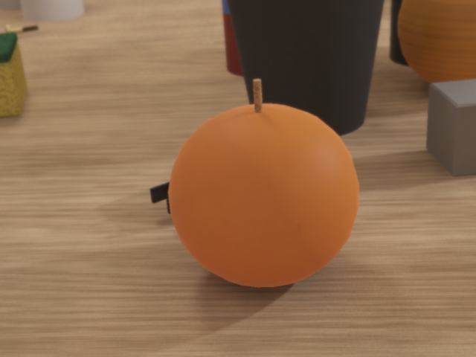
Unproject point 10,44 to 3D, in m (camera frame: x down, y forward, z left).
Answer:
(-0.080, 0.411, 0.136)

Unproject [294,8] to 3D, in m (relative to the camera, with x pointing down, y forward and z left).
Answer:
(-0.076, 0.306, -0.025)

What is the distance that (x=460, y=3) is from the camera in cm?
35.1

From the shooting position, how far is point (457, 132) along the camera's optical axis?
0.28 metres

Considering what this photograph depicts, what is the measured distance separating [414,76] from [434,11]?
0.07 m

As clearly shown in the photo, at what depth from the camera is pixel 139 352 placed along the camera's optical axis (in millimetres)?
200

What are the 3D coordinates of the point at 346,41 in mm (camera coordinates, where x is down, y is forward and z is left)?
(-63, 317, -50)

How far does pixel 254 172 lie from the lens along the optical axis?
19.6 cm

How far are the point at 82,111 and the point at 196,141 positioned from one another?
214mm

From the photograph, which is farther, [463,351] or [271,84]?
[271,84]

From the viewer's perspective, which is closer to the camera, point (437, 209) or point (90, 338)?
point (90, 338)

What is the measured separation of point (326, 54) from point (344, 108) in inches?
1.26

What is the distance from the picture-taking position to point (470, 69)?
36.1 centimetres

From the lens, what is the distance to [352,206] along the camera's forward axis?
8.29 inches

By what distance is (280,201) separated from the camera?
0.19 m

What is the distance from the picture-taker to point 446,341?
0.640ft

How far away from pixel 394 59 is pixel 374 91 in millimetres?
63

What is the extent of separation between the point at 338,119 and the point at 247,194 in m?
0.15

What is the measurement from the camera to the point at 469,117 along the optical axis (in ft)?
0.92

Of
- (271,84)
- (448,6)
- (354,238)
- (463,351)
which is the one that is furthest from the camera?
(448,6)

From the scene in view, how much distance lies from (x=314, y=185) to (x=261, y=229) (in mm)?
20

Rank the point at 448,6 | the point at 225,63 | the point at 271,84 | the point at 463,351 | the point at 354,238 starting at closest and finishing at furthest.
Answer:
the point at 463,351 < the point at 354,238 < the point at 271,84 < the point at 448,6 < the point at 225,63

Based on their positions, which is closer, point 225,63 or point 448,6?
point 448,6
